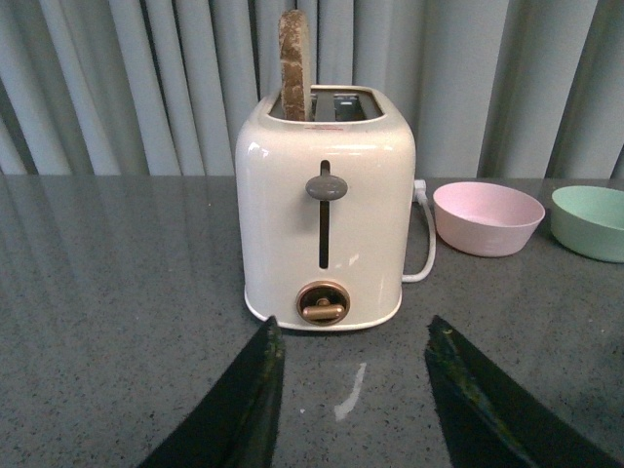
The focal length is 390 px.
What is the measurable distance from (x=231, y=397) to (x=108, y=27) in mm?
619

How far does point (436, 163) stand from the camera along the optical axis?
0.622m

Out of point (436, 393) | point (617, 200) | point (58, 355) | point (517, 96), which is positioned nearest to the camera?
point (436, 393)

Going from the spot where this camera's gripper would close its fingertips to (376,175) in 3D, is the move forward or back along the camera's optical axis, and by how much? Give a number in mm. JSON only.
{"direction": "forward", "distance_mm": 138}

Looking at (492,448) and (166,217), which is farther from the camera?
(166,217)

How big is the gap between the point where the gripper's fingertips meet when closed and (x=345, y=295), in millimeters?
176

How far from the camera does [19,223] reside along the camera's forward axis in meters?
0.486

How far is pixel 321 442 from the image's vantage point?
0.766 feet

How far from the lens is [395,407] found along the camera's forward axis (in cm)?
25.5

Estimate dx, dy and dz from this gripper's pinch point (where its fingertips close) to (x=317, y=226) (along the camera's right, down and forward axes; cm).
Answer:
(-0.5, -3.0, 15.0)

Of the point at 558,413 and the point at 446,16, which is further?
the point at 446,16

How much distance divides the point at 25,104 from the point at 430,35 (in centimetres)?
59.8

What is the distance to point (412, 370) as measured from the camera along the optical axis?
281 millimetres

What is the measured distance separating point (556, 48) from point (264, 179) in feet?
1.658

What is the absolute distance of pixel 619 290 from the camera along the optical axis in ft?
1.208

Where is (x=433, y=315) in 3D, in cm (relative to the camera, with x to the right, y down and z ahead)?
(10.5, 6.5, 33.4)

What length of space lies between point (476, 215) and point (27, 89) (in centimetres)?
65.6

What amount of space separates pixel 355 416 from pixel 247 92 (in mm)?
464

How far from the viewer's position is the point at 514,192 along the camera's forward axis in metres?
0.460

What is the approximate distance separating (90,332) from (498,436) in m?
0.330

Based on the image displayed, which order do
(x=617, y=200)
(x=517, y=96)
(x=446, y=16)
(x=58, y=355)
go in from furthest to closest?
1. (x=517, y=96)
2. (x=446, y=16)
3. (x=617, y=200)
4. (x=58, y=355)

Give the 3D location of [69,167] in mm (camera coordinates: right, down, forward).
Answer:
(-403, -121, 643)

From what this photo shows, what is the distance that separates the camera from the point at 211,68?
0.539 meters

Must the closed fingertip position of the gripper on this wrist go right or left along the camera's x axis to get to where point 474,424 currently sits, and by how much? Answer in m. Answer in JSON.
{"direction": "right", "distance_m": 0.022}

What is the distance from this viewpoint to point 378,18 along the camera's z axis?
0.494 metres

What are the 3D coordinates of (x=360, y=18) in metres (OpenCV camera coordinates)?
(0.063, -0.286, 0.498)

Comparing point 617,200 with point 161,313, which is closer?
point 161,313
